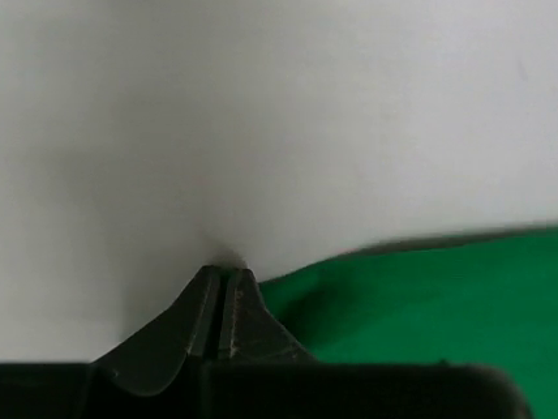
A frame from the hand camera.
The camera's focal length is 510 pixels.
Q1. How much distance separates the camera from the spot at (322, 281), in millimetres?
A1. 148

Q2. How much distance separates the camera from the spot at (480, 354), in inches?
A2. 6.4

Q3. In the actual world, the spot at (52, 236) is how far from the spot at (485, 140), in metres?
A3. 0.114

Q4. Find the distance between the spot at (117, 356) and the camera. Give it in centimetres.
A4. 8.1

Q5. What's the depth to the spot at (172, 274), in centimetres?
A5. 14.8

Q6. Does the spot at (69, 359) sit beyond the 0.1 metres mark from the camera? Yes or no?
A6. yes

